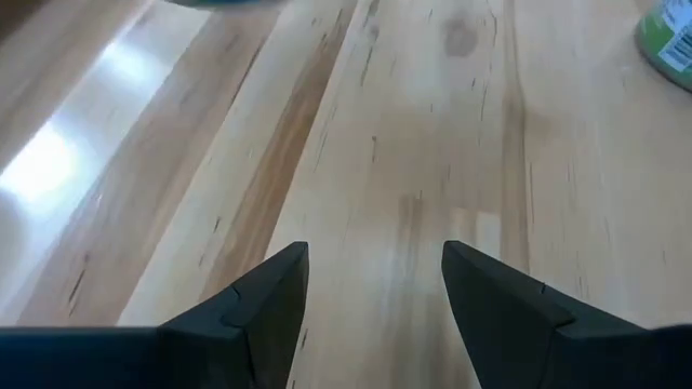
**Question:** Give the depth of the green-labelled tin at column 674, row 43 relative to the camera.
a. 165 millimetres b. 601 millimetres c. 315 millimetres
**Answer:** a

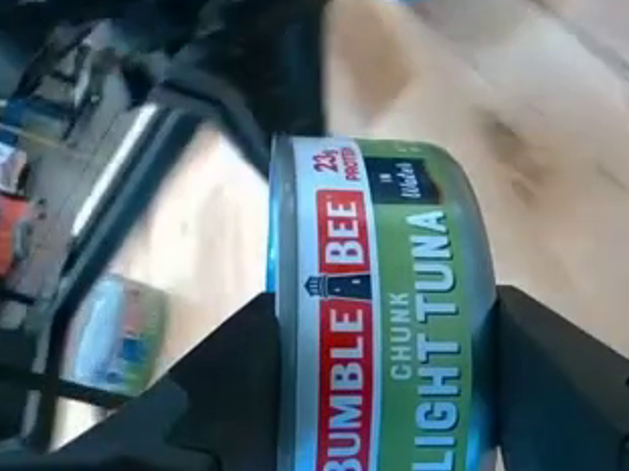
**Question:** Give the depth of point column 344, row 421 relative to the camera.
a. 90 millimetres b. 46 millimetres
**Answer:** a

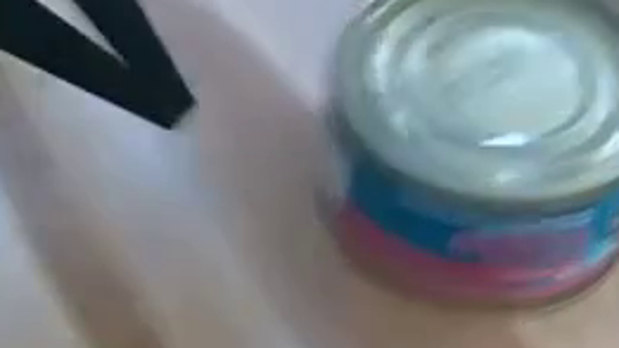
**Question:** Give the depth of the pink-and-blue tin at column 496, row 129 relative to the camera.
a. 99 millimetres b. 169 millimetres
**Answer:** b

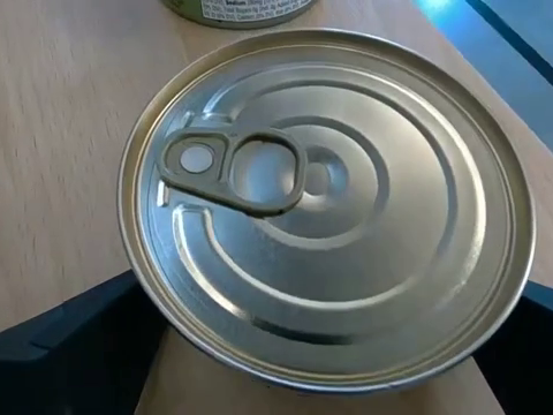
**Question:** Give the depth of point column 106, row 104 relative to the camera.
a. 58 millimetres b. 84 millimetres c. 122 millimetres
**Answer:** c

